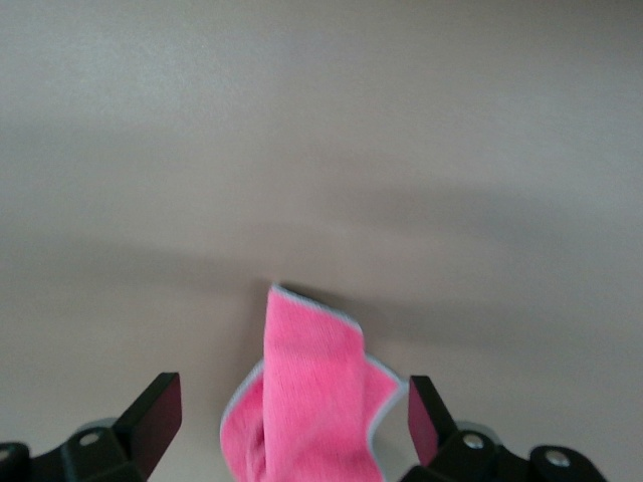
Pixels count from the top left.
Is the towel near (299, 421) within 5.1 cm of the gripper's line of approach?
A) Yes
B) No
B
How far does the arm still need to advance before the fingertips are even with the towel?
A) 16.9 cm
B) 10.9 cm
B
